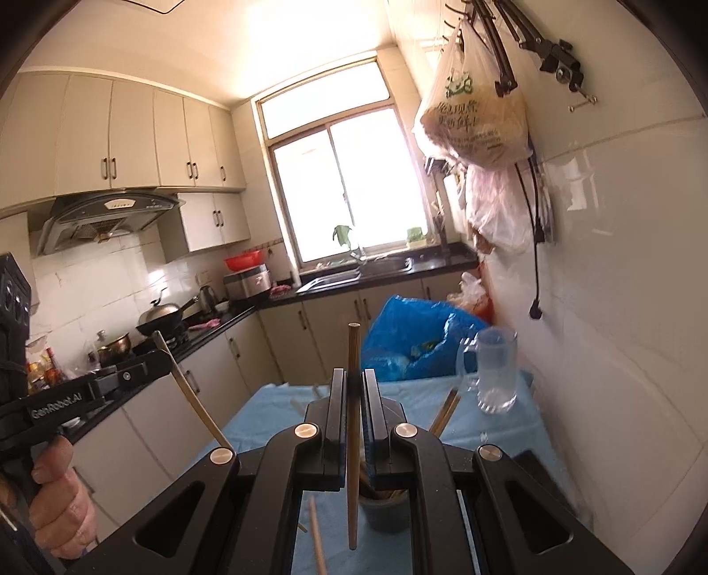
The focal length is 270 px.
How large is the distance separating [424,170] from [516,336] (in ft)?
5.650

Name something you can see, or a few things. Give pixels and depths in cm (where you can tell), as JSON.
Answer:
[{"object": "cloth", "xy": [333, 525], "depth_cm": 30.0}, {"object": "dark utensil cup", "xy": [384, 509], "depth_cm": 24.9}, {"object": "wok", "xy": [162, 316], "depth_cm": 119.4}, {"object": "glass mug", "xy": [496, 376]}]

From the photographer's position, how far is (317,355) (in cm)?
178.8

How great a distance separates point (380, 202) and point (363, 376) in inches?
81.52

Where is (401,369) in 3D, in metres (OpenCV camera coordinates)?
(0.168, 0.204, 0.841)

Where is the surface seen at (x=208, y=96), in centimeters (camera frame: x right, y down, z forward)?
(-117.0, -174.4, 152.1)

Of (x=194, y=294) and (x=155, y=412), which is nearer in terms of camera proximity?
(x=155, y=412)

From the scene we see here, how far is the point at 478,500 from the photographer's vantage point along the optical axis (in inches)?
2.07

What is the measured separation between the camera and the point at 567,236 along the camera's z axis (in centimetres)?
38.0

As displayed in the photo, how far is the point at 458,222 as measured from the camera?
153.2 cm

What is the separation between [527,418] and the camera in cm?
38.7

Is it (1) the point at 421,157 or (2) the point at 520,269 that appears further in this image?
(1) the point at 421,157

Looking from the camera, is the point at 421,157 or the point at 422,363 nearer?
the point at 422,363

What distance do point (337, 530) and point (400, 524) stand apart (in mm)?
95

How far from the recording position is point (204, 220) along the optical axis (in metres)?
1.685

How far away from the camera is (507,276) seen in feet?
2.814

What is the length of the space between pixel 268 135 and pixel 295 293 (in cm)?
150.2

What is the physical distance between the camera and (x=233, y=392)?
142.5cm
